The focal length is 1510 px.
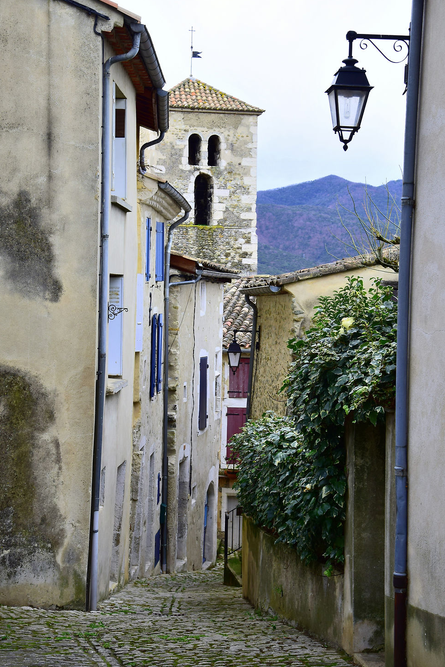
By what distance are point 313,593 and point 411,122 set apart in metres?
5.32

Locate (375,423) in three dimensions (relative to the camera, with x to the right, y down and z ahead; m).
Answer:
(1.06, 0.62, 10.48)

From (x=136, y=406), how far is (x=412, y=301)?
13.6 metres

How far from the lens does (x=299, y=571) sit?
14.6 metres

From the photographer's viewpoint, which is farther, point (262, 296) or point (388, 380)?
point (262, 296)

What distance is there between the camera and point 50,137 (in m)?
15.0

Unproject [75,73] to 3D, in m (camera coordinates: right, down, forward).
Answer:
(-1.46, -2.60, 15.05)

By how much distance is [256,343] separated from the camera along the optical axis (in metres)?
29.2

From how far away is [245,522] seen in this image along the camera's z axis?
22258 mm

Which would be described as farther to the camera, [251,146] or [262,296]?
[251,146]

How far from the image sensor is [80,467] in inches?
582

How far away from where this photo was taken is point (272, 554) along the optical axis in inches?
673

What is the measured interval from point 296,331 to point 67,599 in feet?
31.4

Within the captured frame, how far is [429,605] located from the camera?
8.61m

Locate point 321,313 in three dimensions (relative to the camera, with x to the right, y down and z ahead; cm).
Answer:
(88, -18, 1340)

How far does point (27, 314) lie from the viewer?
587 inches

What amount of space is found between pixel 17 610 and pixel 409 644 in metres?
5.59

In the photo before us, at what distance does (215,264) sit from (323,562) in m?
20.4

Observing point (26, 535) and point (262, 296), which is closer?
point (26, 535)

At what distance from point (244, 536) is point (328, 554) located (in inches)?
413

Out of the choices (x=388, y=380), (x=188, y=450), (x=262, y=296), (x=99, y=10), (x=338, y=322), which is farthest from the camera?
(x=188, y=450)

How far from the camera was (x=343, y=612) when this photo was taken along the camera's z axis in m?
11.8

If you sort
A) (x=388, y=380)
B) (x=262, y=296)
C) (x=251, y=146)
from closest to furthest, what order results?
1. (x=388, y=380)
2. (x=262, y=296)
3. (x=251, y=146)
